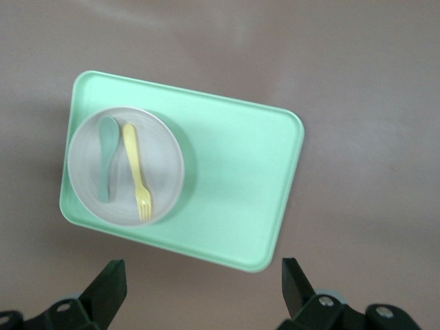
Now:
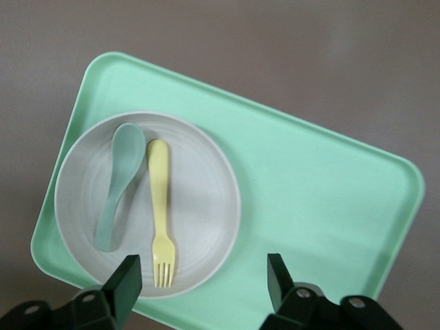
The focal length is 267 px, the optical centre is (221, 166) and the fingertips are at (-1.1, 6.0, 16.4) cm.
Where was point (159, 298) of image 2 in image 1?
[143, 226]
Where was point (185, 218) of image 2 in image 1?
[152, 173]
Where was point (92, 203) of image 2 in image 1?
[92, 172]
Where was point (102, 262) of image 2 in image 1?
[106, 210]
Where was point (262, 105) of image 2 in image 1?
[190, 90]
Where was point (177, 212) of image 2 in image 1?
[147, 170]
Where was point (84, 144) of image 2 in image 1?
[81, 133]
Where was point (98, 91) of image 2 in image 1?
[84, 97]
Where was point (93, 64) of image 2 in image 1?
[78, 81]
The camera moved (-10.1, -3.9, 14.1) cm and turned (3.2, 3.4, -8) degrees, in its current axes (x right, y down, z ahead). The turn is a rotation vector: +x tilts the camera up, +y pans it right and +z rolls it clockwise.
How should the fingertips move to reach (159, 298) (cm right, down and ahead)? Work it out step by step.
In image 1: (143, 226)
Lens distortion: small
Without the rotation = (143, 226) rotated by (-3.2, -3.4, 8) degrees = (115, 230)
Disparity in y = 230 − 298 = -68 px
Pixels from centre = 230 − 166 = 64 px
Depth = (focal length × move down − pixels from centre × move ahead) ÷ disparity = (267 × (-3.9) − 64 × 14.1) ÷ (-68) = (-1041.3 − 902.4) ÷ (-68) = -1943.7 ÷ (-68) = 28.6 cm
Right of the camera ≈ -6.7 cm
Down from the camera ≈ 14.4 cm
From the fingertips = (right, down, depth) − fingertips = (-6.7, 14.4, 28.6) − (-1.1, 6.0, 16.4) = (-5.6, 8.4, 12.2) cm
Between the fingers? no
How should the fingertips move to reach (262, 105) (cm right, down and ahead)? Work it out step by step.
In image 1: (190, 90)
Lens distortion: small
Without the rotation = (190, 90) rotated by (-3.2, -3.4, 8) degrees = (184, 101)
Disparity in x = 184 − 262 = -78 px
Pixels from centre = 184 − 221 = -37 px
Depth = (focal length × move right − pixels from centre × move ahead) ÷ disparity = (267 × (-10.1) − (-37) × 14.1) ÷ (-78) = (-2696.7 − (-521.7)) ÷ (-78) = -2175 ÷ (-78) = 27.9 cm
Right of the camera = (x − centre x) × depth ÷ focal length = (262 − 221) × 27.9 ÷ 267 = 4.3 cm
Down from the camera = (y − centre y) × depth ÷ focal length = (105 − 166) × 27.9 ÷ 267 = -6.4 cm
From the fingertips = (right, down, depth) − fingertips = (4.3, -6.4, 27.9) − (-1.1, 6.0, 16.4) = (5.4, -12.4, 11.5) cm
Between the fingers? no
